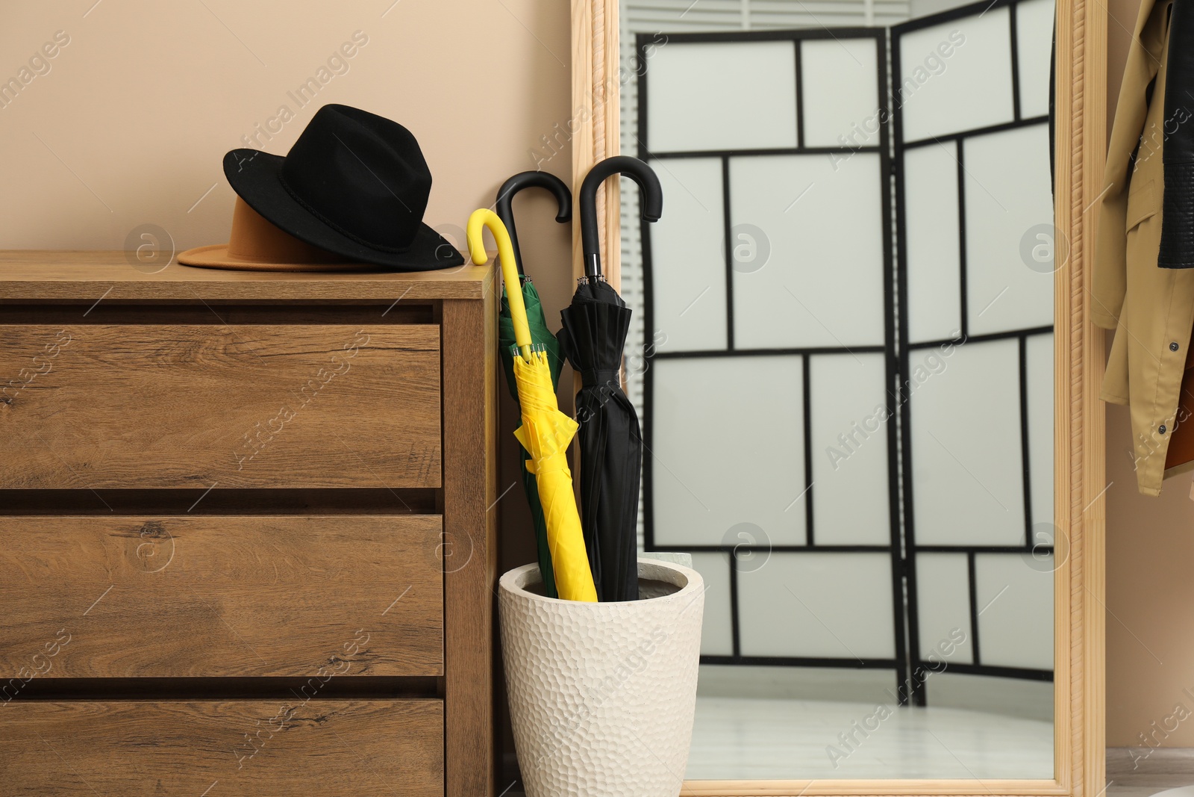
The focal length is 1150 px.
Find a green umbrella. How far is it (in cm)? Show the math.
Pixel: (535, 334)
Edge pixels: (528, 172), (549, 595)
Apparent size = sqrt((549 - 528)^2 + (595 - 172)^2) = 424 px
Real size: about 59.4 cm
Distance = focal length * real size / apparent size = 1150 * 59.4 / 424 = 161.1 cm
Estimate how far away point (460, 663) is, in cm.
139.4
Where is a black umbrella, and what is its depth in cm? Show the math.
Pixel: (606, 399)
Edge pixels: (606, 159), (609, 600)
Apparent size = sqrt((609 - 606)^2 + (600 - 159)^2) = 441 px
Real size: about 59.4 cm
Distance = focal length * real size / apparent size = 1150 * 59.4 / 441 = 154.9 cm
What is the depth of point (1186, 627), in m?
1.79
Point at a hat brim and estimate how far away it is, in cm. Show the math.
Pixel: (318, 231)
Edge pixels: (224, 175), (461, 264)
Apparent size = sqrt((461 - 224)^2 + (264 - 175)^2) = 253 px
Real size: about 31.7 cm
Distance = focal length * real size / apparent size = 1150 * 31.7 / 253 = 144.1 cm
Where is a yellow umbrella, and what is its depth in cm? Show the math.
Pixel: (540, 423)
Edge pixels: (483, 208), (583, 599)
Apparent size = sqrt((583 - 483)^2 + (599 - 208)^2) = 404 px
Real size: about 51.9 cm
Distance = focal length * real size / apparent size = 1150 * 51.9 / 404 = 147.7 cm
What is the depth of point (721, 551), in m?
1.71
